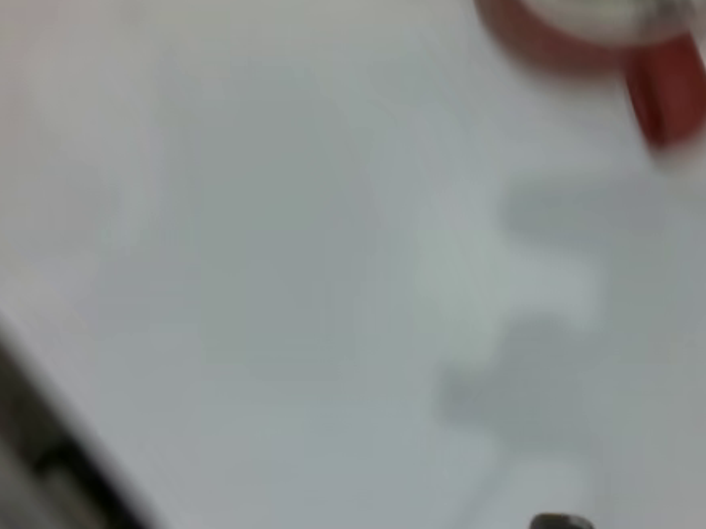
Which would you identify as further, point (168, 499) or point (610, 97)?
point (168, 499)

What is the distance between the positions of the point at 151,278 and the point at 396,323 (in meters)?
0.10

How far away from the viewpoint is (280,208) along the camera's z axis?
0.41 meters

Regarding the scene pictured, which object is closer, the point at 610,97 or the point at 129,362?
the point at 610,97

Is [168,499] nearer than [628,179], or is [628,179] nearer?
[628,179]

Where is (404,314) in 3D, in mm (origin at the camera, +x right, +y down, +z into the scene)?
(21, 21, 404)

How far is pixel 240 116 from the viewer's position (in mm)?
408

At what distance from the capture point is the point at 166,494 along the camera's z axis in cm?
42.5

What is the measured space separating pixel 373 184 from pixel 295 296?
0.188ft

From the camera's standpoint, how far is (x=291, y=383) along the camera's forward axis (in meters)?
0.41

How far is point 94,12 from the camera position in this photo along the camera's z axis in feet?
1.36

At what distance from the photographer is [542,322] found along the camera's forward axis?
15.60 inches

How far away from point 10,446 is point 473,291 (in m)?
0.21

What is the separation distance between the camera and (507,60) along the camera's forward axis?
1.283 ft

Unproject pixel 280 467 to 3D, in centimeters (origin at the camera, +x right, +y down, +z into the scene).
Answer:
(-3.1, 8.7, 41.7)

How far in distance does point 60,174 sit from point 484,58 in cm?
18.3

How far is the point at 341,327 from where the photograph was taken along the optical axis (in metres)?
0.41

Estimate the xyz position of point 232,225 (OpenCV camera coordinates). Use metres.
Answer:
(-0.050, -0.016, 0.412)

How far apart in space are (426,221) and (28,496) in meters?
0.21

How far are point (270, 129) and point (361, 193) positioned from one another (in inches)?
1.78

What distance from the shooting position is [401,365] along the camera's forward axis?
1.332 ft
